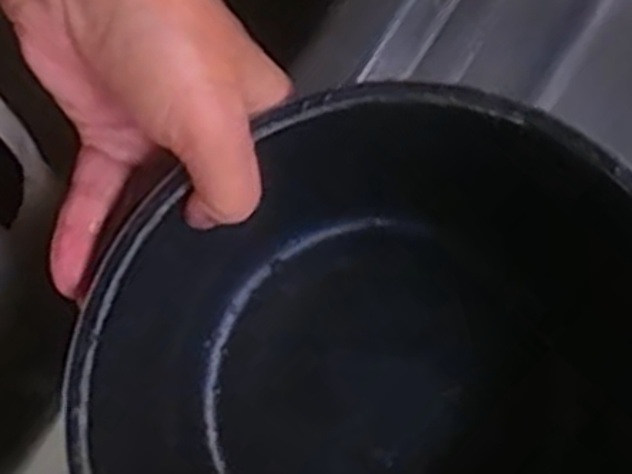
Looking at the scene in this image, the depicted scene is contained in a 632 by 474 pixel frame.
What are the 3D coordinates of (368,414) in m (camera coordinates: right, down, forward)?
(0.027, 0.090, 0.512)

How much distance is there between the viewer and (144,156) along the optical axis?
0.385 metres

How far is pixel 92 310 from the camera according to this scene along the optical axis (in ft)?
1.176

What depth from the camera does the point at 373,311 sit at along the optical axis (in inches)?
20.13

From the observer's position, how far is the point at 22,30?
1.134 ft

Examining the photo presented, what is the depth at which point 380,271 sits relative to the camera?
0.508 m

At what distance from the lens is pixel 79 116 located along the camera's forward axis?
37.5 cm

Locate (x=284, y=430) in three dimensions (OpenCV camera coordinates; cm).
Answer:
(-1.5, 9.8, 51.8)

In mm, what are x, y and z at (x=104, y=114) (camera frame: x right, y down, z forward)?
(-72, -41, 373)

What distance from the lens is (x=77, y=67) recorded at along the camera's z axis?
348 mm

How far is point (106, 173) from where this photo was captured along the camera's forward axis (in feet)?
1.253

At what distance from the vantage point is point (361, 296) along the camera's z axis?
1.677ft
